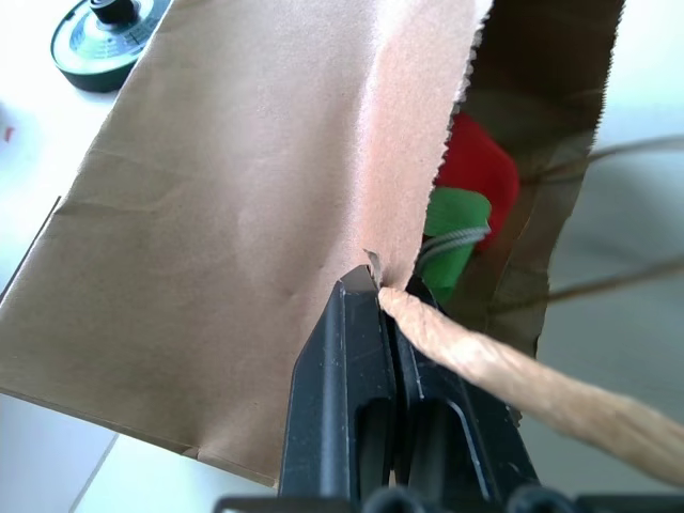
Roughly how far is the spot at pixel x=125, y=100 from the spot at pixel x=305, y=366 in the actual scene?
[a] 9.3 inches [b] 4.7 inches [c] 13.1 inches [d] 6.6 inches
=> [b] 4.7 inches
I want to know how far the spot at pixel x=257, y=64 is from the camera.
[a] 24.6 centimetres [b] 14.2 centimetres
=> [b] 14.2 centimetres
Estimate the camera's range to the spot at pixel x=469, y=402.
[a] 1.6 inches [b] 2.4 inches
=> [b] 2.4 inches
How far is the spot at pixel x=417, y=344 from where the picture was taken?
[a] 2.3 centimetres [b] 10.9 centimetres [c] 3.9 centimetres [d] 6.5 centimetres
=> [d] 6.5 centimetres
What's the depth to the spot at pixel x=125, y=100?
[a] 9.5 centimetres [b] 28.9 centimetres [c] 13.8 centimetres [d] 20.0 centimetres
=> [c] 13.8 centimetres
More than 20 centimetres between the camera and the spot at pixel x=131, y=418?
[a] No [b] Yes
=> [a] No
